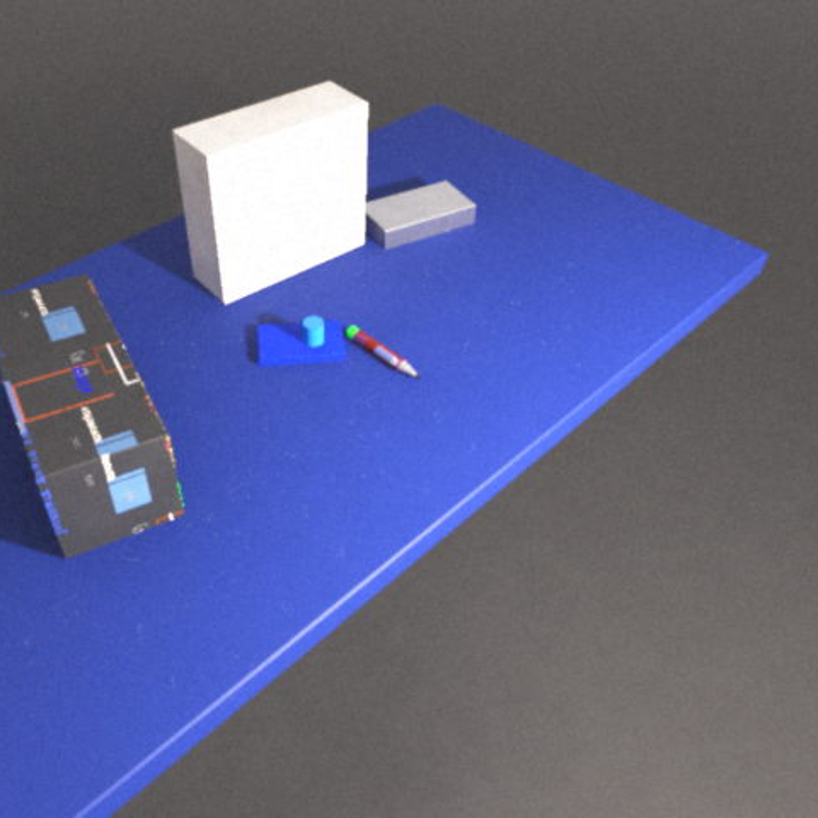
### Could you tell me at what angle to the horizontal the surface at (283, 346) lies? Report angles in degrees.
0

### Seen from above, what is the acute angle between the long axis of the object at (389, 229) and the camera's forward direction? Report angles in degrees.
56

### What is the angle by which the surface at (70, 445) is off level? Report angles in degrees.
0

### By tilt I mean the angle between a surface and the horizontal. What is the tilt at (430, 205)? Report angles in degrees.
0

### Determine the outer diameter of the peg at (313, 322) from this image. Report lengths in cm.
1.9

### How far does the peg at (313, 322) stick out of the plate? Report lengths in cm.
2.2

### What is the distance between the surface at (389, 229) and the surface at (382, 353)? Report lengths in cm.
19.3

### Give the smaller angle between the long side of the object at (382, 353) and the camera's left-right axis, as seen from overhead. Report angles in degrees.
44

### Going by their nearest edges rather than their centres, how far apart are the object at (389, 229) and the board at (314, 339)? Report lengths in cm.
14.3

